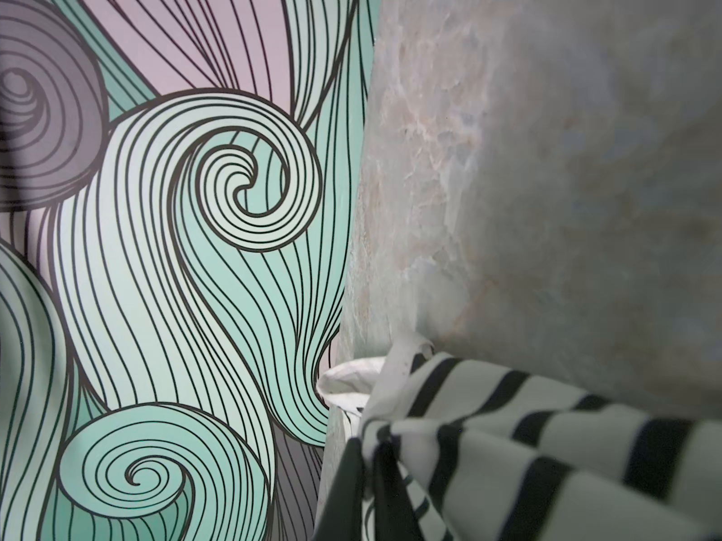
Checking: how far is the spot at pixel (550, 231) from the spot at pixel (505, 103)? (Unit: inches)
1.7
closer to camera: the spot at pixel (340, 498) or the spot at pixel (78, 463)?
spot at pixel (340, 498)
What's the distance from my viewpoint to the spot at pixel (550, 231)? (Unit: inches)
3.3
